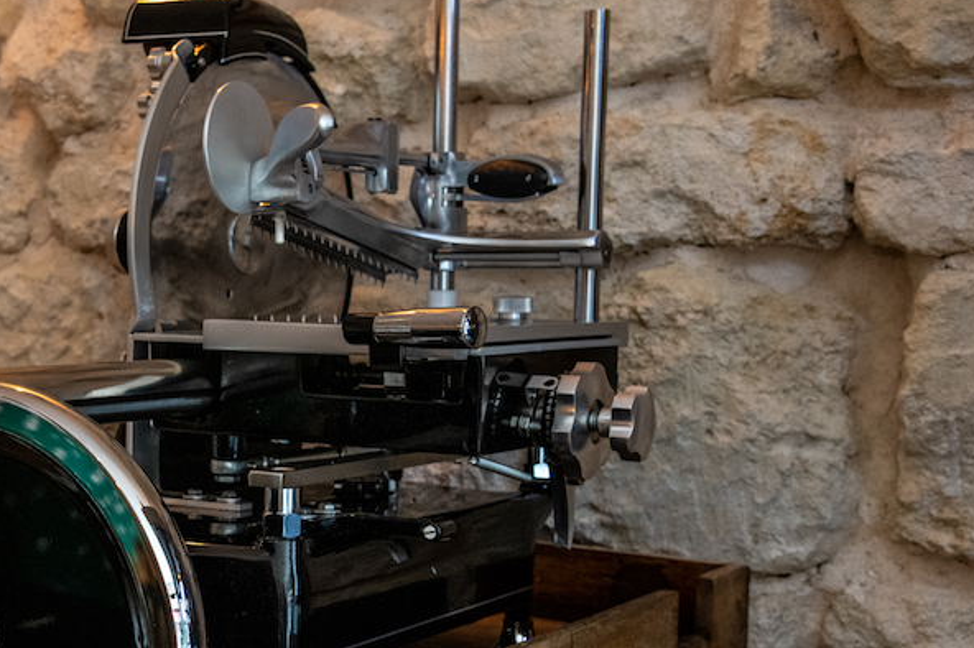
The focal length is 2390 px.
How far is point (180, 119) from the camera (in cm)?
191.3
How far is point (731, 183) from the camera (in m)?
2.111
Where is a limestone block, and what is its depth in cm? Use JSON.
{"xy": [693, 173], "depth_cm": 212.9}
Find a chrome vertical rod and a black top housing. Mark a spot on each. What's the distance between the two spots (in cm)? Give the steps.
Chrome vertical rod: at (446, 114), depth: about 196.4 cm
Black top housing: at (217, 27), depth: about 188.7 cm
Difference in the image plane: about 19.7 cm
Depth difference = 196.4 - 188.7 = 7.7 cm
Distance = sqrt(difference in the image plane^2 + depth difference^2) = sqrt(19.7^2 + 7.7^2) = 21.2 cm
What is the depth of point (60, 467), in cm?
159.1
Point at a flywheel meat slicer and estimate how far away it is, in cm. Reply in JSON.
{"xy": [219, 482], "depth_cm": 182.1}
